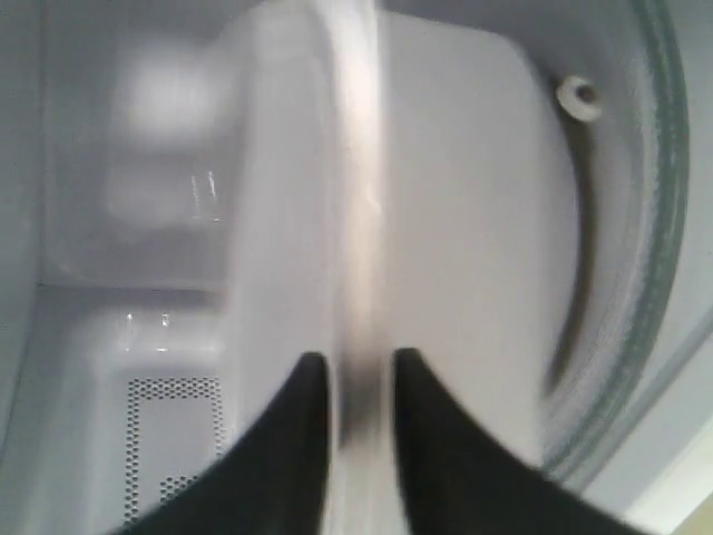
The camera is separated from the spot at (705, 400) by 5.6 inches.
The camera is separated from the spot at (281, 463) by 2.9 inches.
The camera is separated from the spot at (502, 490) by 2.7 inches.
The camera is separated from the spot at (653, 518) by 6.0 inches.
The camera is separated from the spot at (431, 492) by 2.7 inches.
